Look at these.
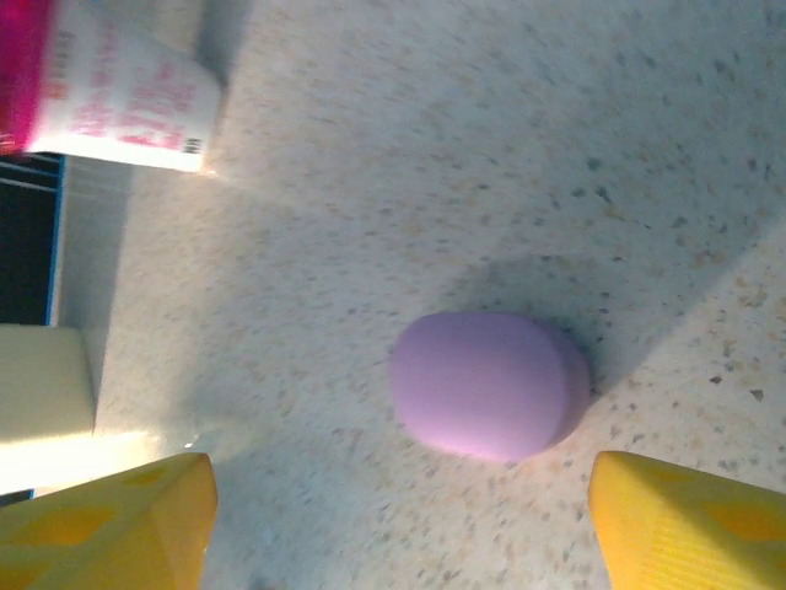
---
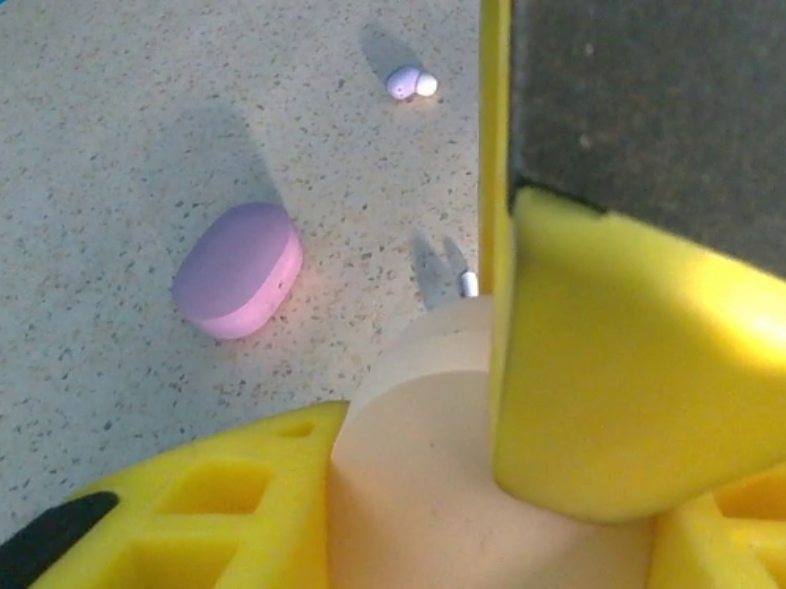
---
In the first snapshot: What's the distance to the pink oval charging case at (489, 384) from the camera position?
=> ~12.9 cm.
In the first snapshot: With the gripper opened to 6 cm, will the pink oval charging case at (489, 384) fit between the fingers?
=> Yes.
